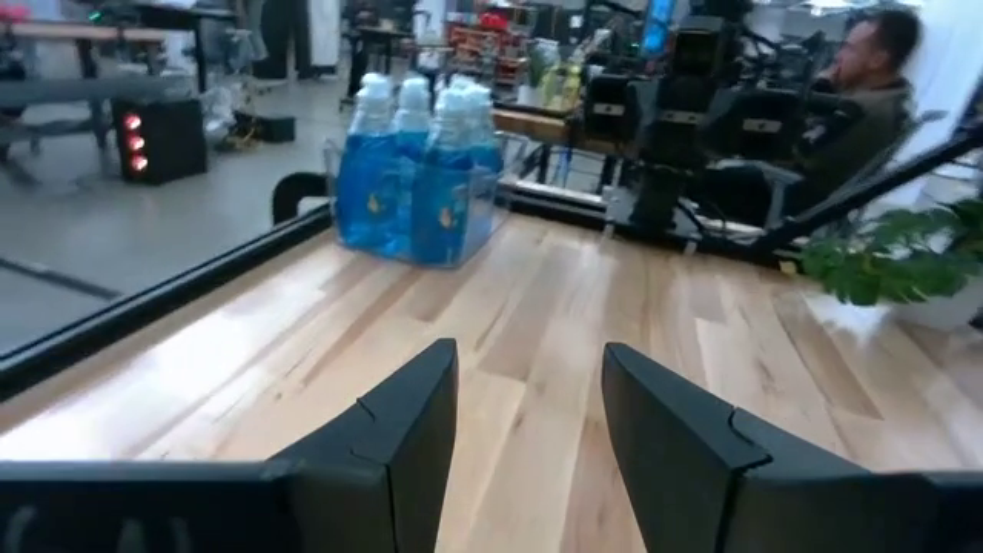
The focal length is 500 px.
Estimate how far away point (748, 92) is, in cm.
44.2
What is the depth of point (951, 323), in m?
0.522
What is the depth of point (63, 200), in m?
2.683
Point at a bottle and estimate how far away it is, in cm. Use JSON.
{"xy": [366, 201], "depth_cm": 50.9}
